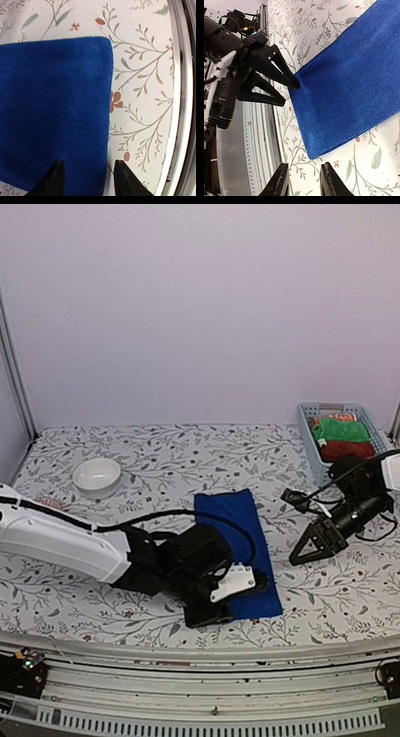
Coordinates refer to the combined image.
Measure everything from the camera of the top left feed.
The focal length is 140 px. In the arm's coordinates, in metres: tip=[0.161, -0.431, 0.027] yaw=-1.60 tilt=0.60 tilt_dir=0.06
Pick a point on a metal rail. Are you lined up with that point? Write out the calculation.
Metal rail: at (190, 102)
Where the gripper would land if lowered straight down: (89, 163)
Gap right in the picture ≈ 0.108 m
Gap up in the picture ≈ 0.048 m
Picture right, in the arm's axes = (cos(yaw), sin(yaw)) = (cos(-1.60), sin(-1.60)) = (-0.029, -1.000)
Picture up, in the arm's axes = (-sin(yaw), cos(yaw)) = (1.000, -0.029)
Move = gap right · picture right + gap up · picture up = 0.108 · (-0.029, -1.000) + 0.048 · (1.000, -0.029) = (0.045, -0.109) m
Goal = tip + move = (0.161, -0.431) + (0.045, -0.109) = (0.206, -0.540) m
Distance to move = √(0.045² + (-0.109)²) = 0.118 m
Lined up (within 0.02 m)? 0.118 ≥ 0.02, so no
